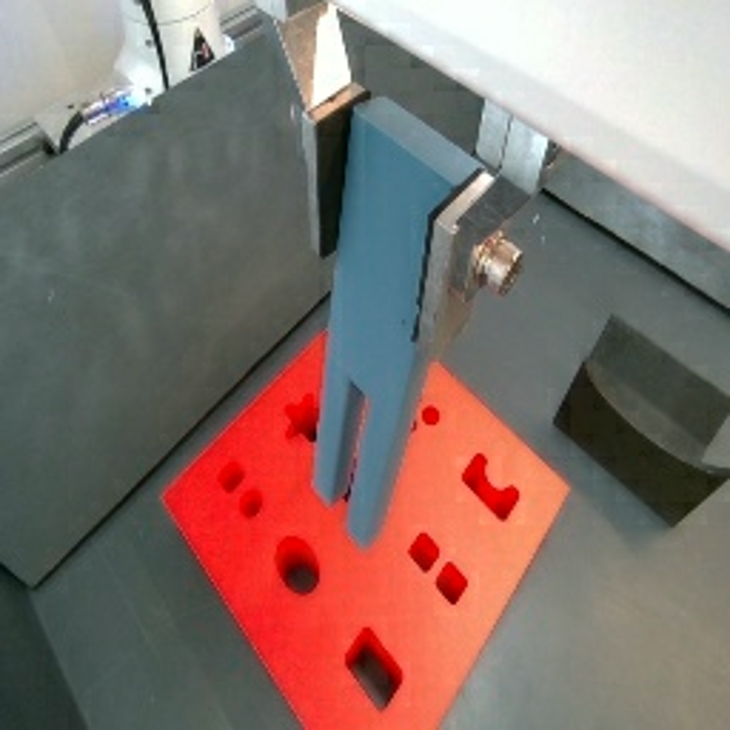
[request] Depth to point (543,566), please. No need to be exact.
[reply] 37 centimetres
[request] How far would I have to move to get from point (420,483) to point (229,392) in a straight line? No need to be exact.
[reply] 21 centimetres
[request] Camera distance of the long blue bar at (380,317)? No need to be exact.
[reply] 15 centimetres
